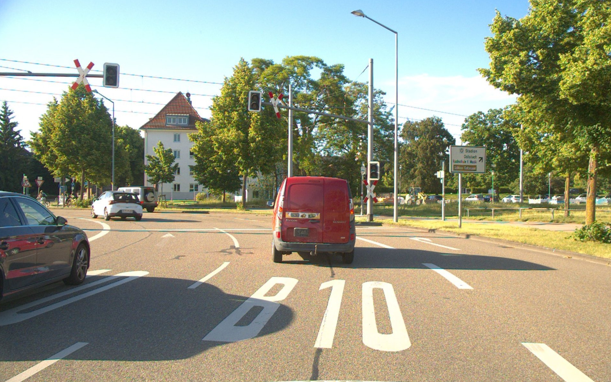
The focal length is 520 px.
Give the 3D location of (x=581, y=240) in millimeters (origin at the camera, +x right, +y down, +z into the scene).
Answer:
(8613, 1483, 16131)

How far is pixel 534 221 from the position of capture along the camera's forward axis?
87.0 ft

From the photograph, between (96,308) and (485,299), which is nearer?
(96,308)

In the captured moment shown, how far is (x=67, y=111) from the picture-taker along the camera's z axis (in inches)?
1940

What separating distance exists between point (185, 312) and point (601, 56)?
14.3m

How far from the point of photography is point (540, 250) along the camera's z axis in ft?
48.7

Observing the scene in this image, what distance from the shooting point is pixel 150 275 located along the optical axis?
8980 millimetres

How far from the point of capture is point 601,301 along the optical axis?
7.45 meters

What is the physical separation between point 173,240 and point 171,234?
2488 mm

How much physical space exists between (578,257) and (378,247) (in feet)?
16.6

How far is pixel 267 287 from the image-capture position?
8.11 meters

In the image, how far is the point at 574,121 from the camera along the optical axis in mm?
17491

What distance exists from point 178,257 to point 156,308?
5270 millimetres

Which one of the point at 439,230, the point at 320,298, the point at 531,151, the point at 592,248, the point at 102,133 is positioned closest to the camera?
the point at 320,298

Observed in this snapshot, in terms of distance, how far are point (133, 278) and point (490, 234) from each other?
13.9 metres

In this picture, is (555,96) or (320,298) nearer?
(320,298)

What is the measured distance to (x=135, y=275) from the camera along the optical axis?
893cm

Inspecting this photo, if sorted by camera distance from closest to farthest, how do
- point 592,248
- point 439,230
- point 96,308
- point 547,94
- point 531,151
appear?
point 96,308 < point 592,248 < point 547,94 < point 439,230 < point 531,151

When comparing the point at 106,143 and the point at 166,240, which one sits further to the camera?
the point at 106,143

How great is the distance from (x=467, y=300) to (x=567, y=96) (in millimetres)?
10249

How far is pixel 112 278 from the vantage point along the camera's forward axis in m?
8.78

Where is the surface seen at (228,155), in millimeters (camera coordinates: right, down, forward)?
(-5959, -2622, 40325)

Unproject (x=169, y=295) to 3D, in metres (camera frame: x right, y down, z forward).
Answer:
(-1.92, 1.41, 7.39)
